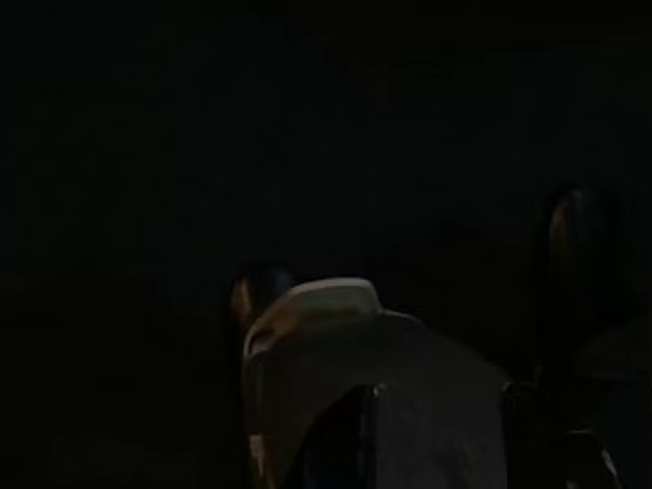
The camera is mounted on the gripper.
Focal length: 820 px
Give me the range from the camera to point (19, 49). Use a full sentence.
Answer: Point (19, 49) has a depth from the camera of 58.3 centimeters.
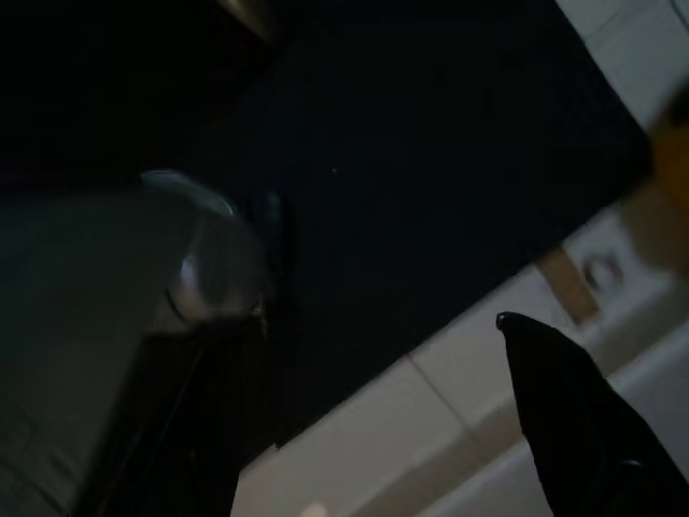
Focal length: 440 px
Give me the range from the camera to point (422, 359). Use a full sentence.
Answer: Point (422, 359) has a depth from the camera of 63.3 centimeters.
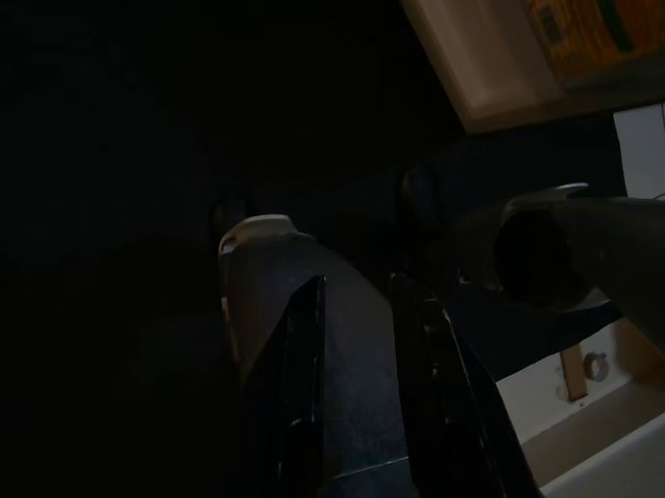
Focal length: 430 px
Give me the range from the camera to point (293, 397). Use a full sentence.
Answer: Point (293, 397) has a depth from the camera of 7.2 centimeters.
